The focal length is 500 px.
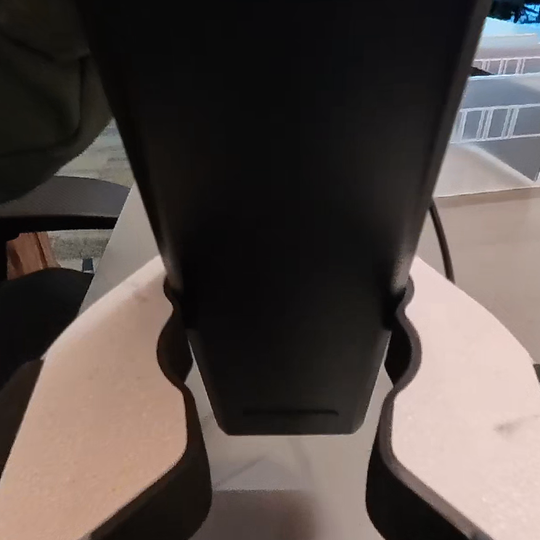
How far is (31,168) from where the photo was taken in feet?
1.056

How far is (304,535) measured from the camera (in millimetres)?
180

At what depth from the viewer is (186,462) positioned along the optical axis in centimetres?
7.1

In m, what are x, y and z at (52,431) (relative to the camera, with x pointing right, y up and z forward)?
(-0.033, -0.025, 0.077)

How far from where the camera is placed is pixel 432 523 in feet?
0.213

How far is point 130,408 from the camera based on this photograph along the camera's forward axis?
81 mm

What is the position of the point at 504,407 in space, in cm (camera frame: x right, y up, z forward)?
(3.9, -2.3, 8.0)

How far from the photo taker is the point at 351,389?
0.416ft

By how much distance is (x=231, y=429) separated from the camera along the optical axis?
0.465ft

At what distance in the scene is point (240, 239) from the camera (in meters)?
0.091

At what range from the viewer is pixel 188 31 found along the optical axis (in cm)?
6.2
